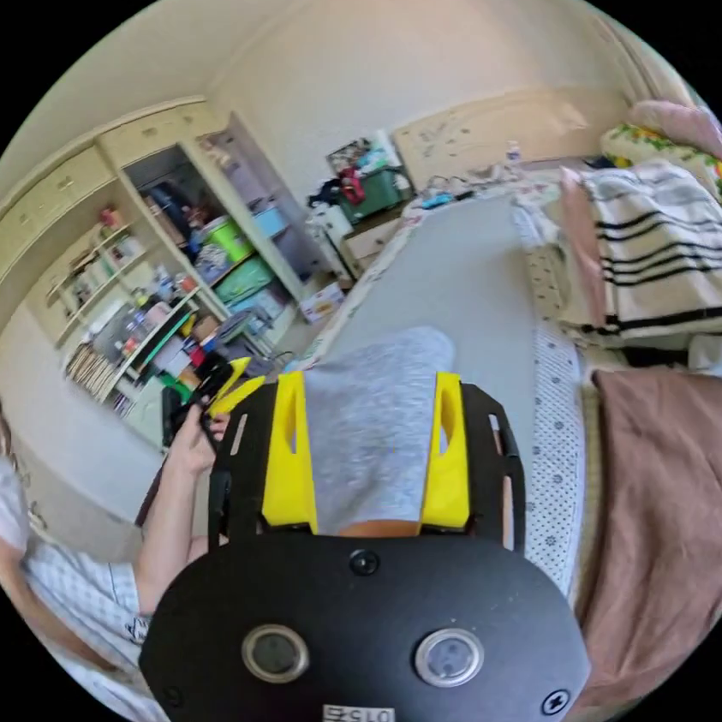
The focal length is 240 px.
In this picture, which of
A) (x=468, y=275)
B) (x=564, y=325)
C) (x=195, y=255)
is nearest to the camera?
(x=564, y=325)

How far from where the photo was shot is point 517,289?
540mm

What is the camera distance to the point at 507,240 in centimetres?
81.5

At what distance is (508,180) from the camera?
1575 millimetres

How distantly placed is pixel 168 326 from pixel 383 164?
10.181 ft

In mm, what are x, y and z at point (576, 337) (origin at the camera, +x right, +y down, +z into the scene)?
(412, -52, 350)

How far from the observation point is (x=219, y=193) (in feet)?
7.85

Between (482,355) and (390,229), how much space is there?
231.3 centimetres

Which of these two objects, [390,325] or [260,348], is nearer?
[390,325]

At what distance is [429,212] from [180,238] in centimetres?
283.2

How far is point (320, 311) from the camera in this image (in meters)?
3.13

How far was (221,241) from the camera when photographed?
274.4 centimetres

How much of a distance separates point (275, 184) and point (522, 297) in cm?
394.5

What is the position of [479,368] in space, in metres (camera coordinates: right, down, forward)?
(0.240, 0.013, 0.457)

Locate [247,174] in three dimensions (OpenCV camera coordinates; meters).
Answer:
(-1.825, -2.982, 2.976)

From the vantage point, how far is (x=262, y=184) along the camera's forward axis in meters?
3.09

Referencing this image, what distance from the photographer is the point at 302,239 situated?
3652 millimetres

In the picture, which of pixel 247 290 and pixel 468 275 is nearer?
pixel 468 275

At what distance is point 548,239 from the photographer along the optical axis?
68.7 cm

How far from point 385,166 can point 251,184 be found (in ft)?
7.59

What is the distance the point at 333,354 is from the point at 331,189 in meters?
2.65

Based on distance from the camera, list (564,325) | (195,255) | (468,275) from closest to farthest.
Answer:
(564,325)
(468,275)
(195,255)

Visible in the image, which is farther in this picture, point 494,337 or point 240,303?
point 240,303
